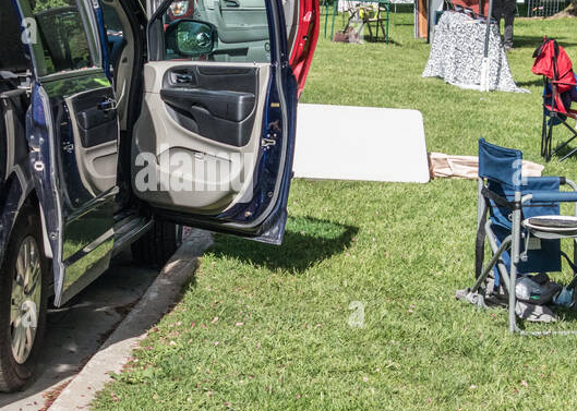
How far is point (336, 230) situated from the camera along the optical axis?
8924 millimetres

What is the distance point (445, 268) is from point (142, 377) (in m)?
2.65

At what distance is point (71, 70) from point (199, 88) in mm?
1106

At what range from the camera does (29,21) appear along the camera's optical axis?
5759 millimetres

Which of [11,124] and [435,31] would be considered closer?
[11,124]

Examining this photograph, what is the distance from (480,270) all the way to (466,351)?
1164 millimetres

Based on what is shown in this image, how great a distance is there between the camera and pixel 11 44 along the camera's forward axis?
18.7 feet

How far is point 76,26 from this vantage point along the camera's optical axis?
6488 millimetres

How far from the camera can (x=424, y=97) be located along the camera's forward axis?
53.1ft

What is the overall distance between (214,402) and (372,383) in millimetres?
793

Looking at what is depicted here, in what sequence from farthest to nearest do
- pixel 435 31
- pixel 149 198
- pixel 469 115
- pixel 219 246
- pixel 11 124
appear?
pixel 435 31
pixel 469 115
pixel 219 246
pixel 149 198
pixel 11 124

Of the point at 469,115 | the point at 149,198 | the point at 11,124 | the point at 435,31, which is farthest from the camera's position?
the point at 435,31

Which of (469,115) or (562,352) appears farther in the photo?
(469,115)

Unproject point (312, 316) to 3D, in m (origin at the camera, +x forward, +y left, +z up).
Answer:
(6.91, -0.13, -0.61)

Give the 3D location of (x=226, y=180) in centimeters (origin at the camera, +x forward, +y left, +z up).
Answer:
(711, 36, 14)

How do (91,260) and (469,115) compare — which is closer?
(91,260)

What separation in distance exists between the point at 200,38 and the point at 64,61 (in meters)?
1.61

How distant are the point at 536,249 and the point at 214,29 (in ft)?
7.77

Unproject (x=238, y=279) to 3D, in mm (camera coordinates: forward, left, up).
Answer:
(7645, 309, -455)

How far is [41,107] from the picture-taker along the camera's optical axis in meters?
5.66

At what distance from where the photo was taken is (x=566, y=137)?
13.2 metres

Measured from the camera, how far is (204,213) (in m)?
7.19

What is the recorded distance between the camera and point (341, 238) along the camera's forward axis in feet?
28.6
